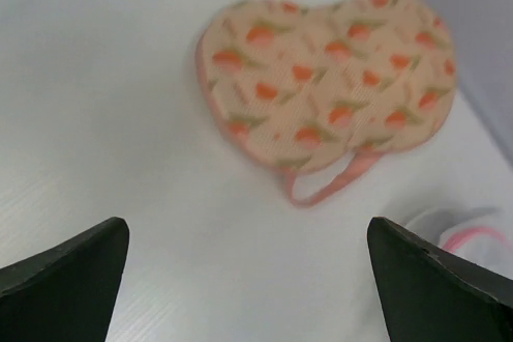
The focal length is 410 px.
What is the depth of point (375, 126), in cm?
43.9
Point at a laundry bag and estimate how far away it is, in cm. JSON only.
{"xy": [330, 83], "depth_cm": 41.7}
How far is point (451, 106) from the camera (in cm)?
48.6
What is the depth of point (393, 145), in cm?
45.8
